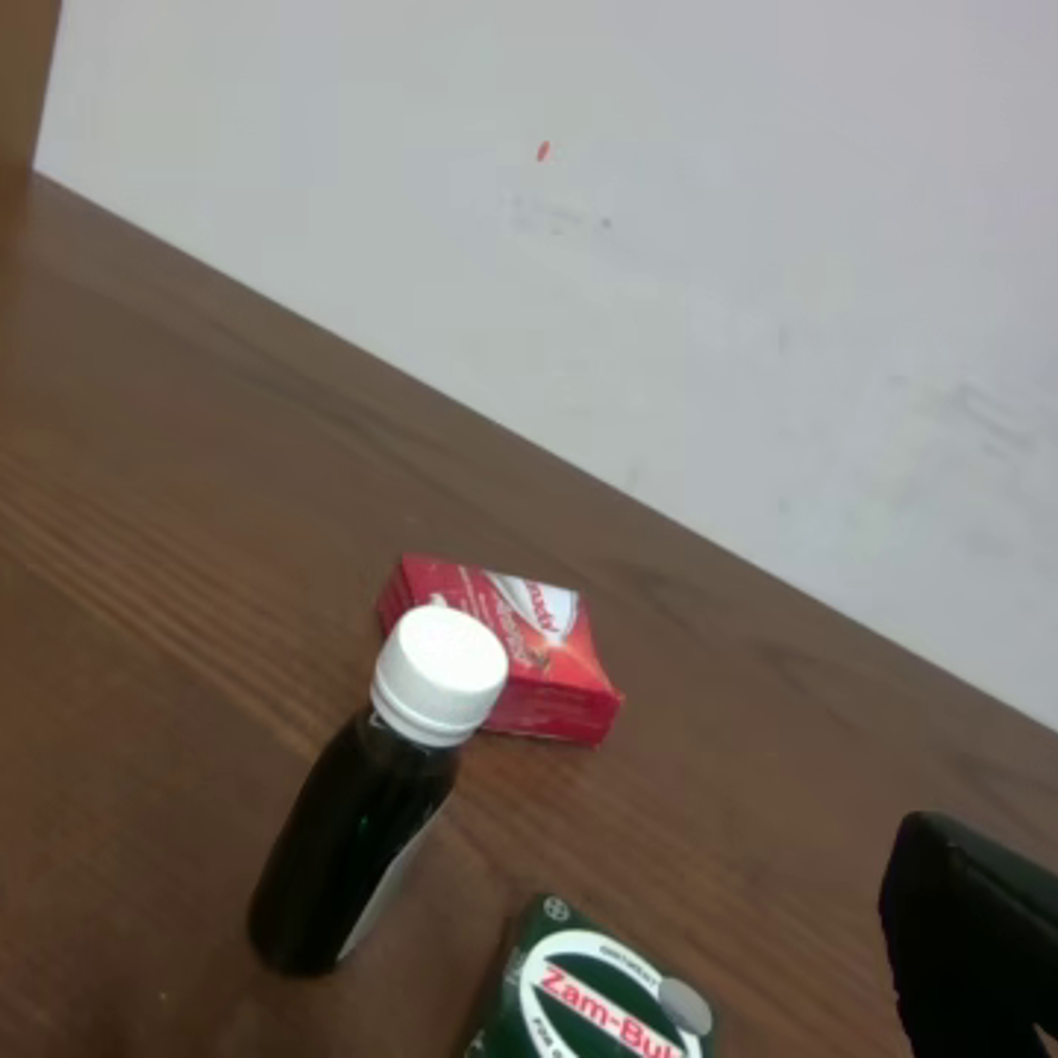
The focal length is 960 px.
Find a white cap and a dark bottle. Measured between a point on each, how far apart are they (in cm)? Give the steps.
White cap: pixel (439, 680), depth ≈ 21.7 cm
Dark bottle: pixel (380, 783), depth ≈ 22.9 cm
Difference in the image plane ≈ 3.0 cm
Depth difference = 22.9 - 21.7 = 1.2 cm
Total distance = √(difference in the image plane² + depth difference²) = √(3.0² + 1.2²) = 3.2 cm
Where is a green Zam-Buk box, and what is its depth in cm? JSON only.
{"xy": [589, 1003], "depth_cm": 26.3}
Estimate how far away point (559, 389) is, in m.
0.628
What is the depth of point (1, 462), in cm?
41.1
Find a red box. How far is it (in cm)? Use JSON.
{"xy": [562, 700], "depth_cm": 37.6}
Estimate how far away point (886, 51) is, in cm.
49.3
